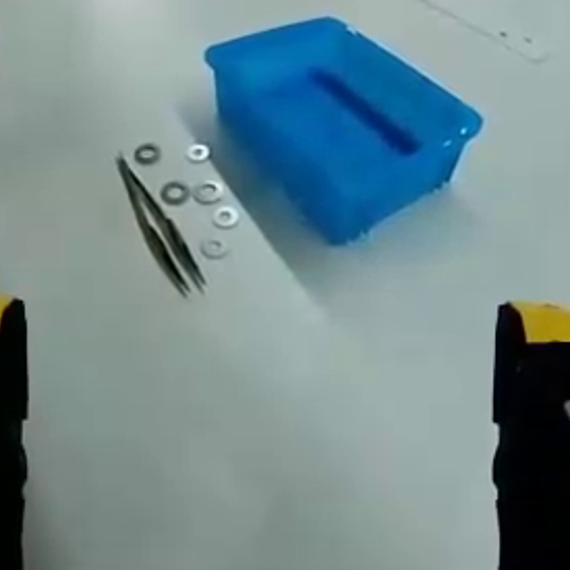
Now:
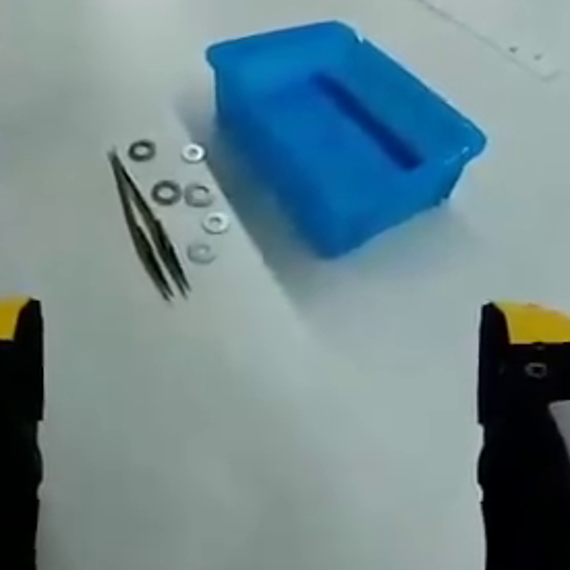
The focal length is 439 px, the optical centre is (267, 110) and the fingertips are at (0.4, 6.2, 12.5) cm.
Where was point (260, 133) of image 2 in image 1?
[262, 129]
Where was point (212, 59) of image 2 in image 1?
[211, 60]
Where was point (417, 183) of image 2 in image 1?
[418, 168]
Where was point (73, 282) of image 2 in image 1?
[84, 288]
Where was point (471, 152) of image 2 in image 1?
[468, 133]
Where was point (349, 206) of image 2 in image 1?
[354, 194]
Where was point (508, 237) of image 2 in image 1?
[510, 216]
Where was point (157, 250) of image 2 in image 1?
[170, 248]
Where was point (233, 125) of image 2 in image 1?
[235, 123]
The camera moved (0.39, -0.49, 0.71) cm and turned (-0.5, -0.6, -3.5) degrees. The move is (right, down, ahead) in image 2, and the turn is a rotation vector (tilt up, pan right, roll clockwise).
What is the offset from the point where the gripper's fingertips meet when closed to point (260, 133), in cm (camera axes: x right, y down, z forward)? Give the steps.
Same point in image 1: (262, 129)
Lens distortion: small
With the camera's turn undone = (262, 129) rotated by (0.5, 0.6, 3.5) degrees = (266, 125)
Disparity in y = 125 − 133 = -8 px, too small to triangulate
Estimated depth ≈ 26.8 cm
Right of the camera = (x − centre x) × depth / focal length = (260 − 267) × 26.8 / 439 = -0.4 cm
Down from the camera = (y − centre y) × depth / focal length = (133 − 110) × 26.8 / 439 = 1.4 cm
From the fingertips = (right, down, depth) − fingertips = (-0.4, 1.4, 26.8) − (0.4, 6.2, 12.5) = (-0.8, -4.8, 14.3) cm
Between the fingers? no
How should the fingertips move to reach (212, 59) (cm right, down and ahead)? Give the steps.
Same point in image 1: (211, 60)
Lens distortion: small
With the camera's turn undone = (211, 60) rotated by (0.5, 0.6, 3.5) degrees = (219, 53)
Disparity in x = 219 − 212 = 7 px, too small to triangulate
Estimated depth ≈ 29.8 cm
Right of the camera = (x − centre x) × depth / focal length = (212 − 267) × 29.8 / 439 = -3.7 cm
Down from the camera = (y − centre y) × depth / focal length = (59 − 110) × 29.8 / 439 = -3.5 cm
From the fingertips = (right, down, depth) − fingertips = (-3.7, -3.5, 29.8) − (0.4, 6.2, 12.5) = (-4.1, -9.7, 17.3) cm
Between the fingers? no
